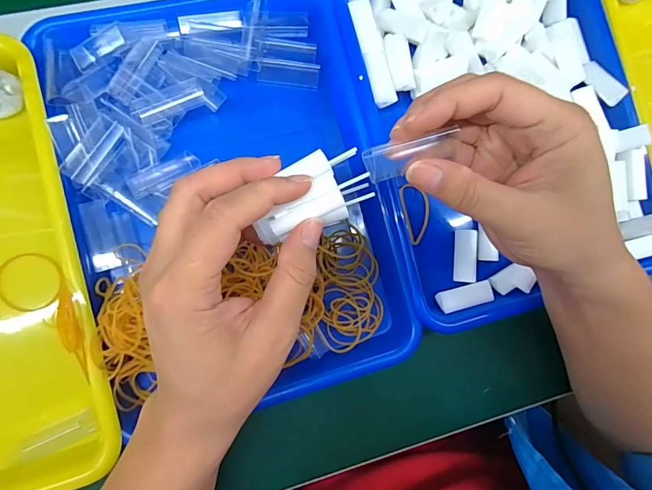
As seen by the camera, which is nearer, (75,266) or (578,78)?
(75,266)

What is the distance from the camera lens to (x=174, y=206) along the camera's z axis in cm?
21.7

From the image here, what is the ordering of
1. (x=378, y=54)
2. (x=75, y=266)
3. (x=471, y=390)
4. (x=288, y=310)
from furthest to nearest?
(x=471, y=390)
(x=378, y=54)
(x=75, y=266)
(x=288, y=310)

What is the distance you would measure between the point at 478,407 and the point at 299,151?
0.28m

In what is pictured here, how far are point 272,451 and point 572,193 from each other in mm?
302

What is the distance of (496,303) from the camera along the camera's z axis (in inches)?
13.33

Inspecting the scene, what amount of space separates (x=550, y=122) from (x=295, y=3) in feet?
0.79

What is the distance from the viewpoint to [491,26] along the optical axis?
1.097 ft

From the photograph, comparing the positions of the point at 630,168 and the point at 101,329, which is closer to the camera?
the point at 101,329

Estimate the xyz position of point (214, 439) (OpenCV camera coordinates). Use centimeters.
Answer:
(-6.1, 10.7, 23.1)

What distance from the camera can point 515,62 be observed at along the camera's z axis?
33.8cm

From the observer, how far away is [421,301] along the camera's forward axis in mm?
326

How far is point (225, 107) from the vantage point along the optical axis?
34.0 cm

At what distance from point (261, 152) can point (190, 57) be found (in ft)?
0.31

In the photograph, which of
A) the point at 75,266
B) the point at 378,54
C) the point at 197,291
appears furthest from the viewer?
the point at 378,54

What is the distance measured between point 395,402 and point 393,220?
0.18 m

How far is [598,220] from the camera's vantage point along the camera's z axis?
8.61 inches

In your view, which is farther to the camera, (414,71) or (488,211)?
(414,71)

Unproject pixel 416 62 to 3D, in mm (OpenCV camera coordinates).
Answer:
(81, -161, 338)

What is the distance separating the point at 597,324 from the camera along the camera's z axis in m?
0.27

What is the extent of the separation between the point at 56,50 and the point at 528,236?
0.35m

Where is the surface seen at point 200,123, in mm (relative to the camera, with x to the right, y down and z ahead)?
(-106, -104, 336)

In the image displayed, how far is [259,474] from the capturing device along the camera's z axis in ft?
1.12
